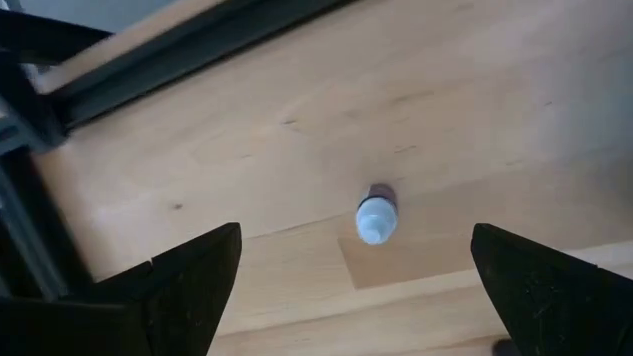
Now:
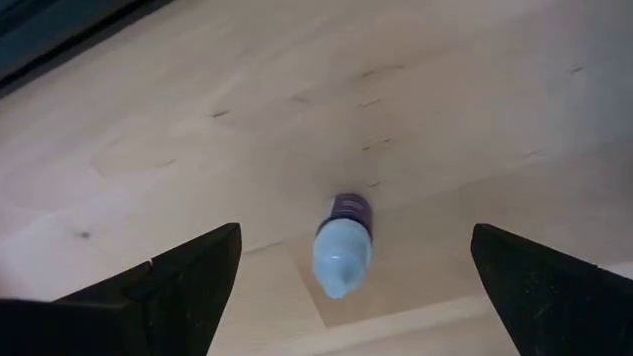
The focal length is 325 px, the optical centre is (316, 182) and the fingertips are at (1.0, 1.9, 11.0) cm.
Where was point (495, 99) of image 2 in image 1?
[494, 121]
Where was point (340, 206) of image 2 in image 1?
[374, 190]
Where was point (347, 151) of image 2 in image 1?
[382, 153]
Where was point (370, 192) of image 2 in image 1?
[397, 183]
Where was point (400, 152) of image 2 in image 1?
[421, 156]
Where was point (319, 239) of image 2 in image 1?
[360, 210]
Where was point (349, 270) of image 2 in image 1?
[382, 227]
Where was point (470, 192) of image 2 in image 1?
[473, 188]
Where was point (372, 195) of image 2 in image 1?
[399, 186]
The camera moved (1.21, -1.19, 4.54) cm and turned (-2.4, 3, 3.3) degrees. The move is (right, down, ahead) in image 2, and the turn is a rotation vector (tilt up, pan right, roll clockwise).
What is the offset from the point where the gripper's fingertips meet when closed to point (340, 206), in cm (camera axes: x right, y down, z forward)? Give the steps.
Same point in image 1: (374, 190)
Lens distortion: small
Without the rotation = (374, 190) rotated by (2.4, -3, -3.3) degrees = (357, 174)
Parallax in y = 174 - 206 = -32 px
Pixels from centre = 174 - 182 = -8 px
Depth = (focal length * move down - pixels from centre * move ahead) / parallax = (325 * (-1.19) - (-8) * 4.54) / (-32) = (-386.75 - (-36.32)) / (-32) = -350.43 / (-32) = 11.0 cm
Right of the camera = (x - centre x) * depth / focal length = (340 - 316) * 11.0 / 325 = 0.8 cm
Down from the camera = (y - centre y) * depth / focal length = (206 - 182) * 11.0 / 325 = 0.8 cm
Offset = (right, down, depth) - fingertips = (0.8, 0.8, 11.0) - (1.0, 1.9, 11.0) = (-0.2, -1.1, 0.0) cm
Between the fingers? maybe
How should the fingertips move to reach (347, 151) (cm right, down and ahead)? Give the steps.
Same point in image 1: (382, 153)
Lens distortion: small
Without the rotation = (382, 153) rotated by (2.4, -3, -3.3) degrees = (363, 136)
Parallax in x = 363 - 347 = 16 px
Pixels from centre = 363 - 316 = 47 px
Depth = (focal length * move right - pixels from centre * move ahead) / parallax = (325 * 1.21 - 47 * 4.54) / 16 = (393.25 - 213.38) / 16 = 179.87 / 16 = 11.2 cm
Right of the camera = (x - centre x) * depth / focal length = (347 - 316) * 11.2 / 325 = 1.1 cm
Down from the camera = (y - centre y) * depth / focal length = (151 - 182) * 11.2 / 325 = -1.1 cm
Offset = (right, down, depth) - fingertips = (1.1, -1.1, 11.2) - (1.0, 1.9, 11.0) = (0.1, -3.0, 0.2) cm
Between the fingers? no
